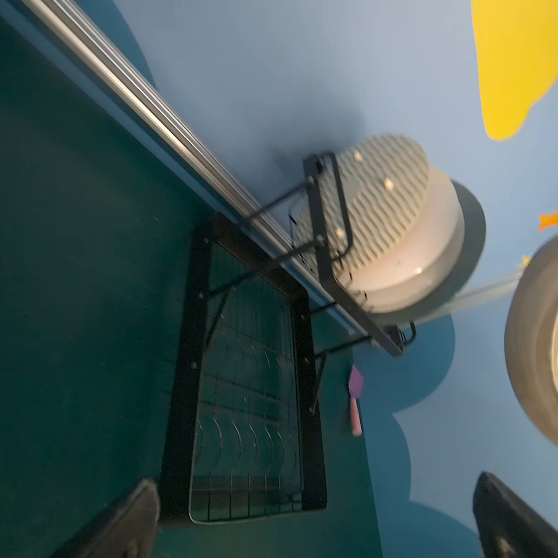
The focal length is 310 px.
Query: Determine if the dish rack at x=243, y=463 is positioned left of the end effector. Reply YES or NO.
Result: YES
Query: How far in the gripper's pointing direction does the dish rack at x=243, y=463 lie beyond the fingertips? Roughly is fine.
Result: about 0.26 m
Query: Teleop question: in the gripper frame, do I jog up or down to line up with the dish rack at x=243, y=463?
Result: down
